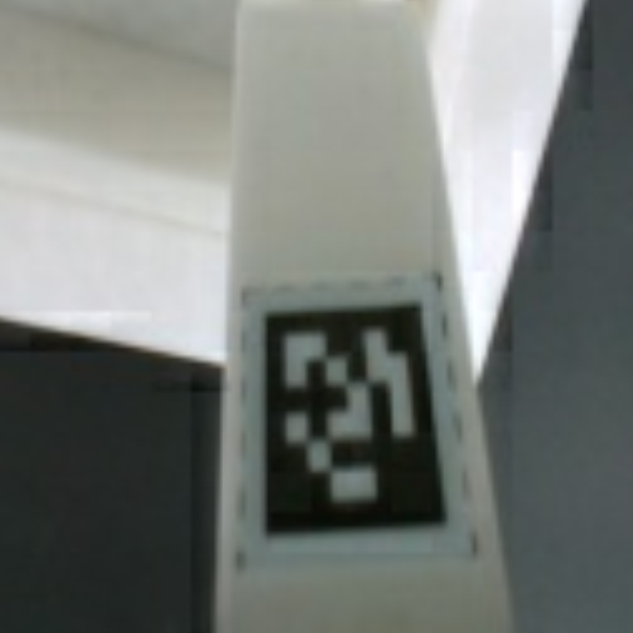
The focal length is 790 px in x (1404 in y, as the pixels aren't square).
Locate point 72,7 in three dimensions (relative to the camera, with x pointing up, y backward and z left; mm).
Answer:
(38, -173, 53)

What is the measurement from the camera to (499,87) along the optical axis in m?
0.155

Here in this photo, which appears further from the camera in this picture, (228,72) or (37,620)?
(37,620)

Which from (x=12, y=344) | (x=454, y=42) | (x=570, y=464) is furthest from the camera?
(x=570, y=464)

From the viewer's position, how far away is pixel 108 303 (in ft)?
0.556

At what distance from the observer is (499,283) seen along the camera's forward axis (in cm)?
17.3

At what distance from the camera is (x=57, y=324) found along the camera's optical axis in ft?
0.560

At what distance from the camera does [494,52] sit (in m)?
0.152

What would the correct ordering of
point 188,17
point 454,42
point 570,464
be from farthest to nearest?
point 570,464 → point 188,17 → point 454,42

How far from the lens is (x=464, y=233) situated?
16.8 centimetres

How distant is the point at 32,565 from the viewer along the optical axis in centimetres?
24.1

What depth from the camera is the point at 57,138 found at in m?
0.157

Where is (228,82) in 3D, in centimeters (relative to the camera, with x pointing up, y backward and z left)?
(3.0, -17.9, 2.0)

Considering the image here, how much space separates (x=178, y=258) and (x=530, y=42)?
2.95 inches

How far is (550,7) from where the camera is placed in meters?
0.149

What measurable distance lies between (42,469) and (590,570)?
0.553 feet

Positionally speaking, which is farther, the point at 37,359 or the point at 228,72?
the point at 37,359

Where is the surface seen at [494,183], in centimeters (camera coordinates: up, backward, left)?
(1.5, -16.3, -3.7)

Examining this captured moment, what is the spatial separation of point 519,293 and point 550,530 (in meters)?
0.057

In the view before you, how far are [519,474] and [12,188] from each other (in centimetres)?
14.9

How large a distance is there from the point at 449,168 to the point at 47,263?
84 mm

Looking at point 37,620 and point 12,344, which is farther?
point 37,620
